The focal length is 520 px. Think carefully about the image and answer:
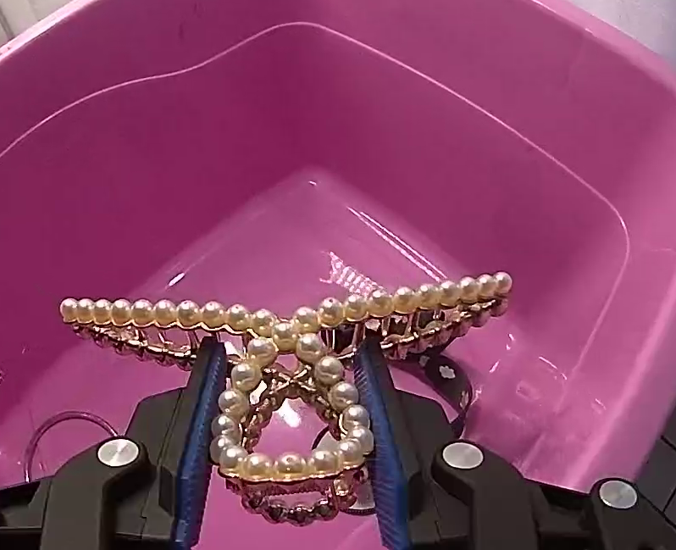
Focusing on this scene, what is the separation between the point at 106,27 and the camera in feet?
0.626

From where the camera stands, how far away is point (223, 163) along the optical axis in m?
0.296

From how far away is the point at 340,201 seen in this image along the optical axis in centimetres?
33.1

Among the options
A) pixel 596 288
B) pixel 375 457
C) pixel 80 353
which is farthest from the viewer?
pixel 80 353

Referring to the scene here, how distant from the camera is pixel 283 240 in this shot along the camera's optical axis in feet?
1.064

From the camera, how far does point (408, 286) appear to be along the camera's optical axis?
0.309 metres

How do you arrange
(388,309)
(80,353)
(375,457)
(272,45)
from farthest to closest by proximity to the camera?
1. (80,353)
2. (272,45)
3. (388,309)
4. (375,457)

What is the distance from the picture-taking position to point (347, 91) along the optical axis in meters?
0.265

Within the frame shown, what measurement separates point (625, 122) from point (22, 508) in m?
0.204

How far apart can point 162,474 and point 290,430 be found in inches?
7.59

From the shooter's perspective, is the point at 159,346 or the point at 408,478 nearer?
the point at 408,478

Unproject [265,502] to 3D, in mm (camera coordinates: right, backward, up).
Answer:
(-14, -98, -46)

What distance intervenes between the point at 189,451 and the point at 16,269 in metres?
0.205

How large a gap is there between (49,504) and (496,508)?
0.064 meters

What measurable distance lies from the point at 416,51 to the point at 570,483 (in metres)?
0.189

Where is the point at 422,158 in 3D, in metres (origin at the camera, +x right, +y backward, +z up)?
(0.044, -0.261, 0.059)

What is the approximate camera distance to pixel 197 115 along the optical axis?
0.853 ft

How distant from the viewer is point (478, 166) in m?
0.236

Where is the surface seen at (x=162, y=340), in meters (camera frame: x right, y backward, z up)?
(-0.044, -0.126, -0.017)

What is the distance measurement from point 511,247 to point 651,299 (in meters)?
0.128

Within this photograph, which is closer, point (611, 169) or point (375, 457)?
point (375, 457)

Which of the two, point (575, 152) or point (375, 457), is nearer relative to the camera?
point (375, 457)

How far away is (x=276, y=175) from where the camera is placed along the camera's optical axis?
33.6 cm
